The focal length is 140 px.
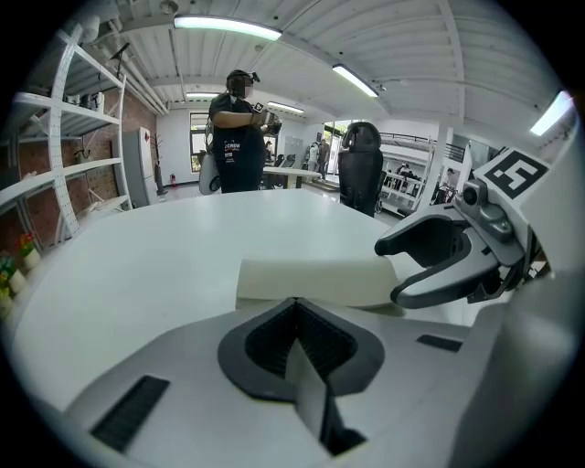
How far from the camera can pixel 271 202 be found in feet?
1.297

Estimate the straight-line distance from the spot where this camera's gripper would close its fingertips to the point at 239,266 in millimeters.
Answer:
93

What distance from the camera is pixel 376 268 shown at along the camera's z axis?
0.132 metres

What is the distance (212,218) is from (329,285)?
0.872 ft

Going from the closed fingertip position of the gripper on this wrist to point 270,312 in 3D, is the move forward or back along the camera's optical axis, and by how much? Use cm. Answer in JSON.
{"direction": "back", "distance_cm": 2.8}

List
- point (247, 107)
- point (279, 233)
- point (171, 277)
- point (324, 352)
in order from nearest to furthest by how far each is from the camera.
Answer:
point (324, 352) → point (171, 277) → point (279, 233) → point (247, 107)

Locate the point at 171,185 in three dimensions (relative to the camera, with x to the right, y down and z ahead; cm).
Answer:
(-431.4, -166.1, 375.6)

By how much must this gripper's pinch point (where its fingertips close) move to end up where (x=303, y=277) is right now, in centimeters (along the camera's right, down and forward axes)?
(0.1, -1.0, 1.7)

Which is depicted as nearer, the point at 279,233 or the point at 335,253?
the point at 335,253

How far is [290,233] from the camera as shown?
24.9 cm

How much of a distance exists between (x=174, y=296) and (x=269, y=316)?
11.1 cm

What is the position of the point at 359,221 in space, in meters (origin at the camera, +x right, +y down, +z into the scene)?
(0.170, -0.027, 0.336)

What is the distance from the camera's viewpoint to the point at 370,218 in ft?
1.188

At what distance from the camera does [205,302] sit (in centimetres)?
11.1

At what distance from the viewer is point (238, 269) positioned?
0.519ft

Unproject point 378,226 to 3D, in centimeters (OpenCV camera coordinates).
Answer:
(21.9, -1.5, 32.3)

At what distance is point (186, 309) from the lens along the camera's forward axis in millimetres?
100

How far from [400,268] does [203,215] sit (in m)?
0.401

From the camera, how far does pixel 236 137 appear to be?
0.875 metres

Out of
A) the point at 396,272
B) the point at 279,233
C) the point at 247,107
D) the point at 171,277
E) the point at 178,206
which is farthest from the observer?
the point at 247,107

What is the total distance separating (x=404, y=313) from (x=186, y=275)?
0.248 m

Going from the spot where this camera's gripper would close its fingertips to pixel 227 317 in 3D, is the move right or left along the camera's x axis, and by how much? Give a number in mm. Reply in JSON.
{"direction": "left", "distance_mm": 51}

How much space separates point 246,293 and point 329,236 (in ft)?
0.592

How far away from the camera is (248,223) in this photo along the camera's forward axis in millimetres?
268

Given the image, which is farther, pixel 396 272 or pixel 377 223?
pixel 377 223

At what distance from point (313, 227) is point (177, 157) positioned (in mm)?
5810

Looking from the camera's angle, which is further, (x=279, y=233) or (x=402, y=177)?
(x=402, y=177)
